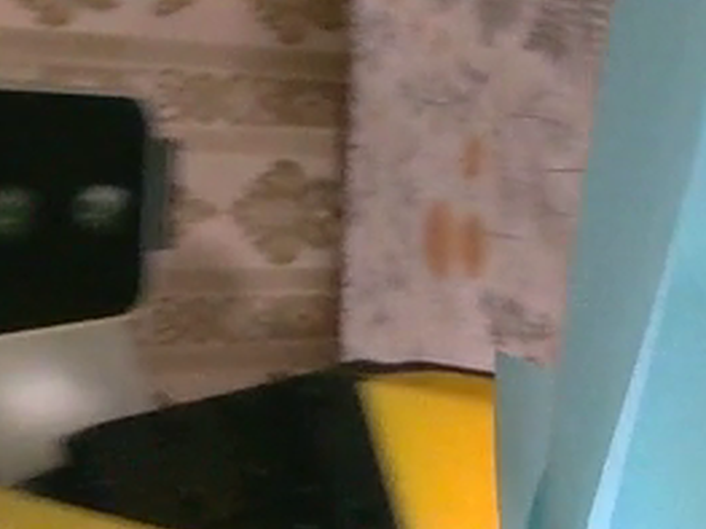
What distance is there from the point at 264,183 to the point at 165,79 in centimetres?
8.7

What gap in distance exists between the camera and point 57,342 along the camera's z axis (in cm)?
20.5

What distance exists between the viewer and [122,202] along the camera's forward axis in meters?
0.202

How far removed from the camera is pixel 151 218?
207mm

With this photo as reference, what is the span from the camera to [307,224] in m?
0.706

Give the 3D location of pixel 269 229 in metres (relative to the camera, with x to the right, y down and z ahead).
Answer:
(-0.051, -0.023, 0.700)

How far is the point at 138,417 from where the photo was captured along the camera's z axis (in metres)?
0.198

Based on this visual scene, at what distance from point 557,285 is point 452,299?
10.2 centimetres

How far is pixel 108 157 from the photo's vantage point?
199 mm

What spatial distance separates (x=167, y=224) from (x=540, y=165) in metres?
0.217

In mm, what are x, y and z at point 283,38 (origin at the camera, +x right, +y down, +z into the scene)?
(-42, -142, 679)

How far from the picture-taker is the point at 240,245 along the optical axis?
697 millimetres

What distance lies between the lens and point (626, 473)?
0.672 feet

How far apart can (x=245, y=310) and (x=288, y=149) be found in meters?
0.108

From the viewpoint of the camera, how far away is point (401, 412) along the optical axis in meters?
0.211

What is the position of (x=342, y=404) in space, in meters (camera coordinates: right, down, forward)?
(-0.002, 0.029, 0.219)

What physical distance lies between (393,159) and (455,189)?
0.274ft
